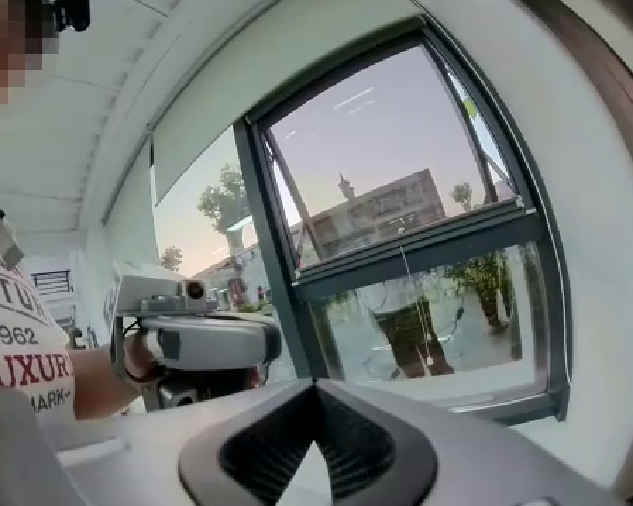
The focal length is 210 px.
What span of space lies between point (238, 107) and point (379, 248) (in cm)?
83.1

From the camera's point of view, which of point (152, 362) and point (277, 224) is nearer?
point (152, 362)

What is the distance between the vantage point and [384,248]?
25.07 inches

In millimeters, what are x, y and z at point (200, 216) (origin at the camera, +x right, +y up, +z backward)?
(-551, 184, -948)

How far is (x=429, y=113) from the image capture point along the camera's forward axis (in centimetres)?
60.2

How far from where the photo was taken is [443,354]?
63.0cm

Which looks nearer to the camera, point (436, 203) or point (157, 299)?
point (157, 299)

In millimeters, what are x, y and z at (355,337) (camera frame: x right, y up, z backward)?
(154, -325, -769)

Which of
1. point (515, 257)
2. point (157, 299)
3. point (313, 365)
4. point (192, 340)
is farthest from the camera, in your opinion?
point (313, 365)

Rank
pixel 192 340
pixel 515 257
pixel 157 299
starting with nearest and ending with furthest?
pixel 192 340 → pixel 157 299 → pixel 515 257

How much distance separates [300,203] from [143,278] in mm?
710

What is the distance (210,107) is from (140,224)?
3.264 feet

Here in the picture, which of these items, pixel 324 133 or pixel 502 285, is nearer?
pixel 502 285

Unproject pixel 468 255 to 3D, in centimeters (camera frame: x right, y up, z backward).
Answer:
(43.6, 0.1, -53.4)

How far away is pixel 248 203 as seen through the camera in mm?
817

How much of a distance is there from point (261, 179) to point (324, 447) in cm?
86.3

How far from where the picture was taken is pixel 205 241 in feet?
3.084

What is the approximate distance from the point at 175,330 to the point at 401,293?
2.282ft

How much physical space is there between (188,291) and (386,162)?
2.277 ft

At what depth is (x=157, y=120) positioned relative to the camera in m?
1.184

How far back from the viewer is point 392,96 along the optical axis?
651mm

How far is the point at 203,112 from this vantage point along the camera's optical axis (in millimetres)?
930

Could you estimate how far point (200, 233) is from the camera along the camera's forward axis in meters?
0.951
